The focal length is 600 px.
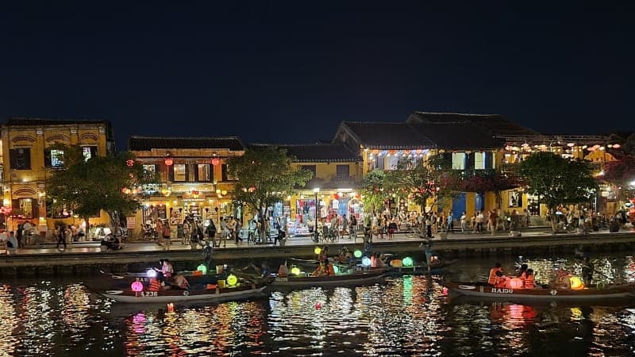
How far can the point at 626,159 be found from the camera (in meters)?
51.3

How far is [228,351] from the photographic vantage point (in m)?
21.1

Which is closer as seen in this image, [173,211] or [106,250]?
[106,250]

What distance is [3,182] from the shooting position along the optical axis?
43.9 meters

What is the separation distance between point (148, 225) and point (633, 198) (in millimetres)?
39445

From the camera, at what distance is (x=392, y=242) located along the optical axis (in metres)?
39.8

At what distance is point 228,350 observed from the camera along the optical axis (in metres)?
21.2

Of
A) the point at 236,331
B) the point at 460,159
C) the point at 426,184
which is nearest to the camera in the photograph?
the point at 236,331

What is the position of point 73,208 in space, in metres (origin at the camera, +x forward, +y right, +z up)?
(38.81, -15.68, -1.91)

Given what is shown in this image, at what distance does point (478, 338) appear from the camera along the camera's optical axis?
2231cm

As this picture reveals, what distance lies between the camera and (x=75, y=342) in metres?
22.3

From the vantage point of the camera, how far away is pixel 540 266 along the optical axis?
37000 millimetres

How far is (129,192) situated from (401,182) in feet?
61.6

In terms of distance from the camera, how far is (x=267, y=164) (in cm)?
4056

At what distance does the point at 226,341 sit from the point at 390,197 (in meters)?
24.6

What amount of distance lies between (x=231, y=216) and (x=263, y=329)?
2274cm

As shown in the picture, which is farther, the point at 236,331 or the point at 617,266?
the point at 617,266

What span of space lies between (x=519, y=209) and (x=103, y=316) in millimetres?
38334

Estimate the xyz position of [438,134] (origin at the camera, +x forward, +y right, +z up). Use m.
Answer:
(52.81, 10.58, 3.85)

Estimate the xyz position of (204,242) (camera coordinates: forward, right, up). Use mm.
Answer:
(39375, -7370, -4163)

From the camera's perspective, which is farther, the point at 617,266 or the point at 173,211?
the point at 173,211

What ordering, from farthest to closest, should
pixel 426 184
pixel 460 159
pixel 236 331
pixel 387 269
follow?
pixel 460 159, pixel 426 184, pixel 387 269, pixel 236 331

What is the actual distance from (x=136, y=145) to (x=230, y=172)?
9.37 meters
